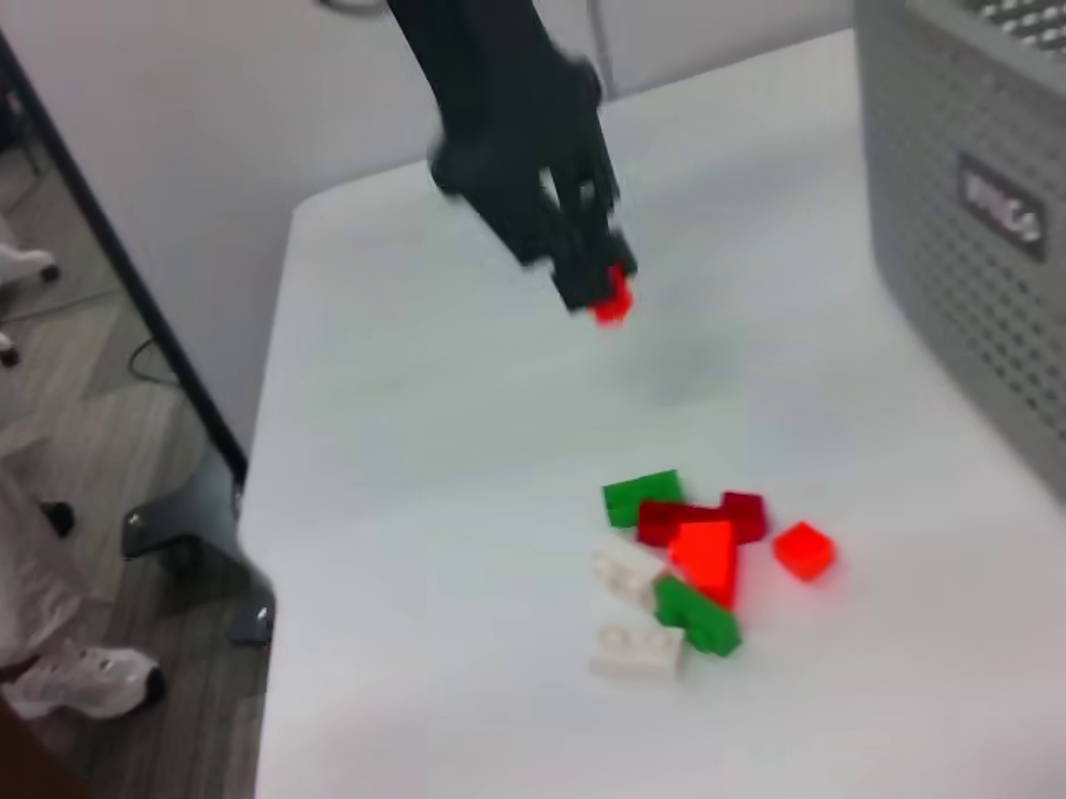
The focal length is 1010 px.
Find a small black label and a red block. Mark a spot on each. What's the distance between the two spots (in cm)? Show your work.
Small black label: at (990, 195), depth ~ 33.0 cm
Red block: at (805, 550), depth ~ 35.7 cm
Difference across the image ~ 13.0 cm
Depth difference = 35.7 - 33.0 = 2.7 cm
Distance = sqrt(difference across the image**2 + depth difference**2) = sqrt(13.0**2 + 2.7**2) = 13.3 cm
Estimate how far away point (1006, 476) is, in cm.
37.5
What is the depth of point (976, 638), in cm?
32.7
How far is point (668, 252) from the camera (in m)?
0.560
